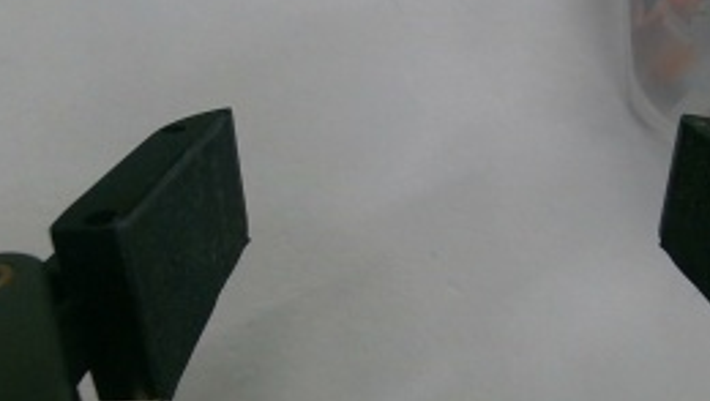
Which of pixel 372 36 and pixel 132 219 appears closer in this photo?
pixel 132 219

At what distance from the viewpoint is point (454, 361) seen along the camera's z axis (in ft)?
0.48

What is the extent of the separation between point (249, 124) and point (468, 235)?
0.225 feet

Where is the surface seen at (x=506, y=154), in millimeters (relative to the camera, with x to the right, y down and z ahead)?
(46, -14, 176)

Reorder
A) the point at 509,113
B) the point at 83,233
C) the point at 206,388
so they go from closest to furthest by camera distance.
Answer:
the point at 83,233 < the point at 206,388 < the point at 509,113

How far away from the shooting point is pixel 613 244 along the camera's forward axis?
0.17 meters

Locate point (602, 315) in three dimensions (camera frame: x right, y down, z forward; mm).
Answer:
(67, 31, 156)

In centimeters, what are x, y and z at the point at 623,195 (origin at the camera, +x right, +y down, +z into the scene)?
(8.3, -0.2, 17.5)

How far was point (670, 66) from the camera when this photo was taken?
0.569ft

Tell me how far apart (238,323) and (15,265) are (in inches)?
2.86

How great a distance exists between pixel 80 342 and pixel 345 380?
0.08 m

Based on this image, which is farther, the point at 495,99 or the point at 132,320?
the point at 495,99

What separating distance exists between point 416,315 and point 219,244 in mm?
68

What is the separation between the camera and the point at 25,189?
0.15 meters

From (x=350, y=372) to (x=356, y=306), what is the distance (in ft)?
0.05

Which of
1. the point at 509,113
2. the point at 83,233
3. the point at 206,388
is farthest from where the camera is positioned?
the point at 509,113

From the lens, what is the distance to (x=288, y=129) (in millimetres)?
169

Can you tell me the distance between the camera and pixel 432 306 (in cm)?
15.1

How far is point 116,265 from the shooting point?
73 millimetres

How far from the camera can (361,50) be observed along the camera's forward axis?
18.6 centimetres

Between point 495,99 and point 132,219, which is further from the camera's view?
point 495,99

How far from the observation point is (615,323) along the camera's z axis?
155 millimetres

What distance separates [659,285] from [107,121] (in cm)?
15.9
